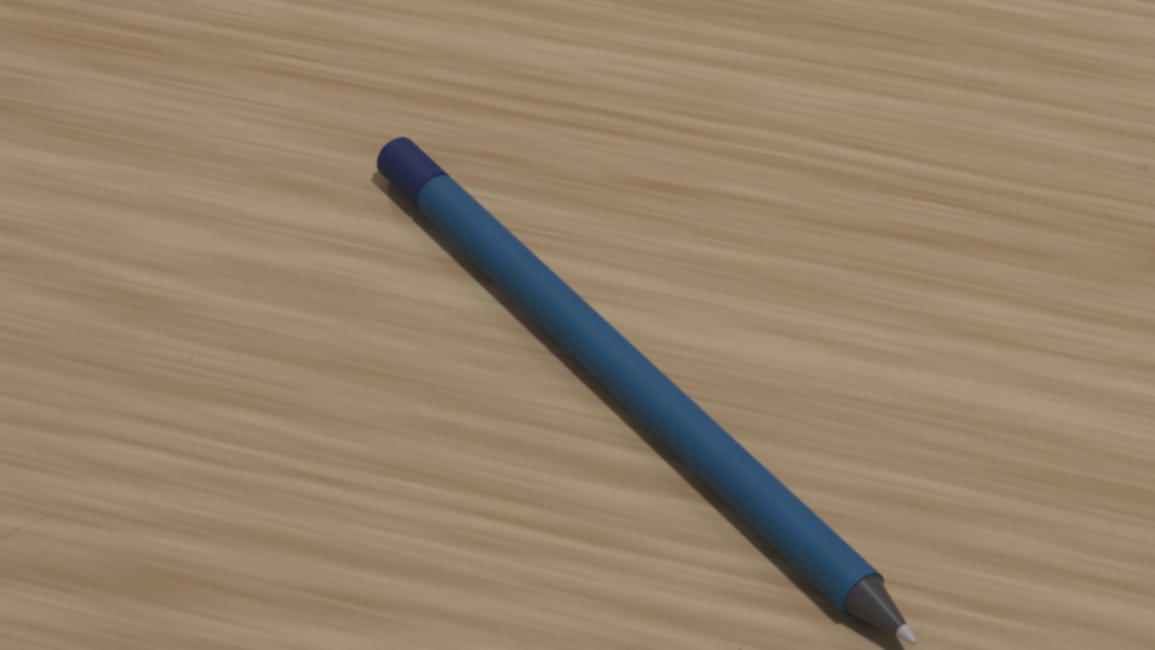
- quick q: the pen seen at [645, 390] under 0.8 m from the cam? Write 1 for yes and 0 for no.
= 1
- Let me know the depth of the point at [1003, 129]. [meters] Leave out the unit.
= 0.511
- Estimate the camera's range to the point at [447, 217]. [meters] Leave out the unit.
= 0.488
